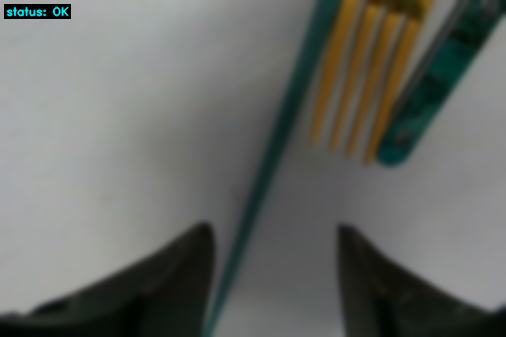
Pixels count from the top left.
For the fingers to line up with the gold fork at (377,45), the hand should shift 33mm to the right.
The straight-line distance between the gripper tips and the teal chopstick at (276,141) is 33mm.
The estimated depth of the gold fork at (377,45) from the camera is 131mm.
